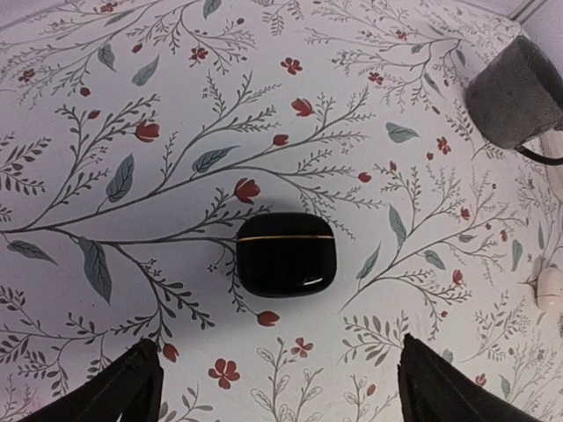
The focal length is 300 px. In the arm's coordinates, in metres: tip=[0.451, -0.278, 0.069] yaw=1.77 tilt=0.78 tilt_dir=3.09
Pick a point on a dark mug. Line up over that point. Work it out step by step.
Dark mug: at (515, 97)
Where the gripper would land: (252, 336)
Error right in the image ~ 0.210 m
Error up in the image ~ 0.169 m
Image right, in the arm's axes = (cos(yaw), sin(yaw)) = (cos(1.77), sin(1.77)) = (-0.198, 0.980)
Image up, in the arm's axes = (-sin(yaw), cos(yaw)) = (-0.980, -0.198)
Move = error right * image right + error up * image up = 0.210 * (-0.198, 0.980) + 0.169 * (-0.980, -0.198) = (-0.207, 0.172) m
Goal = tip + move = (0.451, -0.278) + (-0.207, 0.172) = (0.244, -0.106) m
Length of the move = sqrt((-0.207)**2 + 0.172**2) = 0.269 m
Lined up before the move (within 0.02 m)? 0.269 >= 0.02, so no
